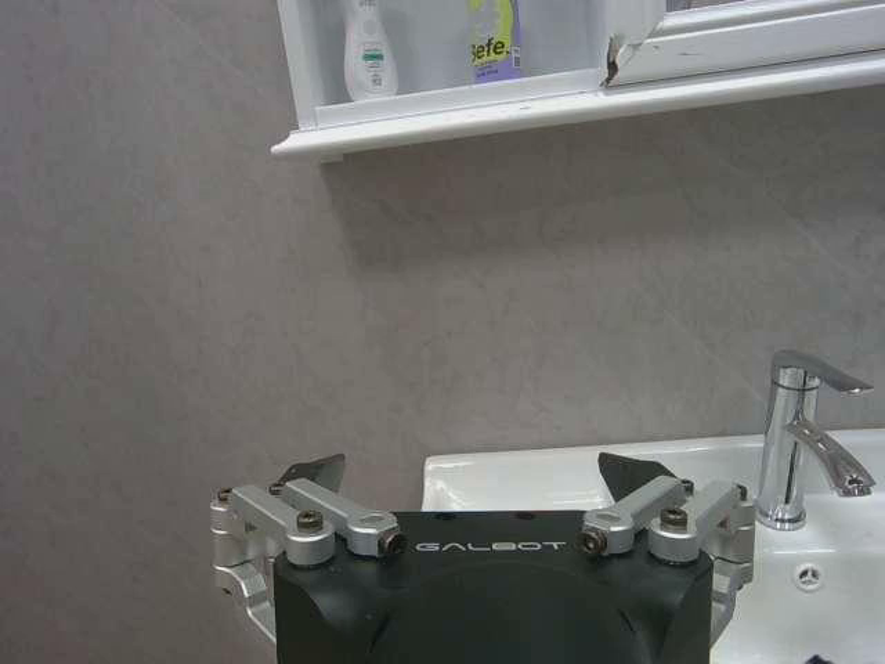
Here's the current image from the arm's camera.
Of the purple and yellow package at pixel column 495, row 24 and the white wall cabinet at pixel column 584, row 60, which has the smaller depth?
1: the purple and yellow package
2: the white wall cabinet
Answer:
1
